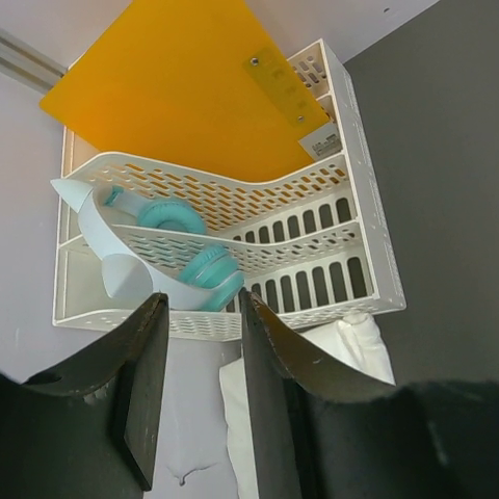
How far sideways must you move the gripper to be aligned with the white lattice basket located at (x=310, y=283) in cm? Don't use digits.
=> fourteen centimetres right
